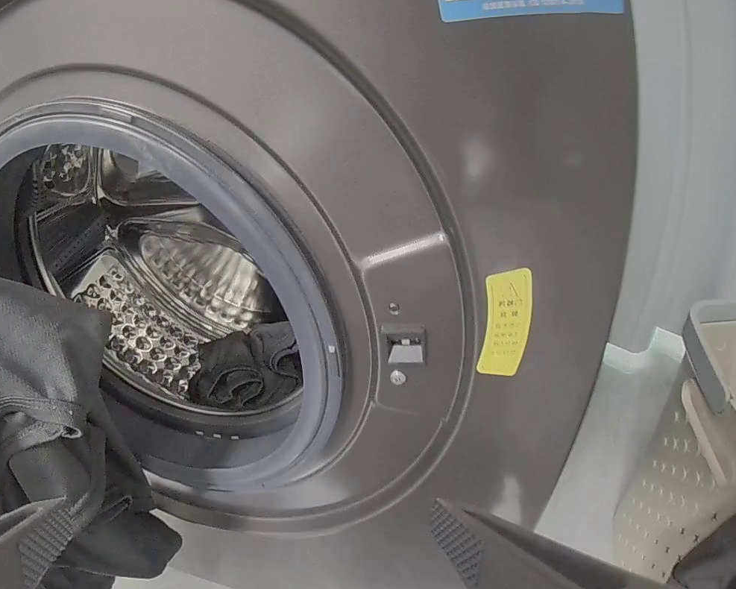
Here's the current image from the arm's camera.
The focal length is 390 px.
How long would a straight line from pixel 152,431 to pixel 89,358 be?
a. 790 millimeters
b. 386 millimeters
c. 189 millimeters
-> c
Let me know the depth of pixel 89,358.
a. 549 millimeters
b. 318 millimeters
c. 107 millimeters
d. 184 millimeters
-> d
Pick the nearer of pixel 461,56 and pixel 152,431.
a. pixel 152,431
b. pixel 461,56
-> b
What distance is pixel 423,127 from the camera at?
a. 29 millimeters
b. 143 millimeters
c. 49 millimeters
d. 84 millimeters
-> b
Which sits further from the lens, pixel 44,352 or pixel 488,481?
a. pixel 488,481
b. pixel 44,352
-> a
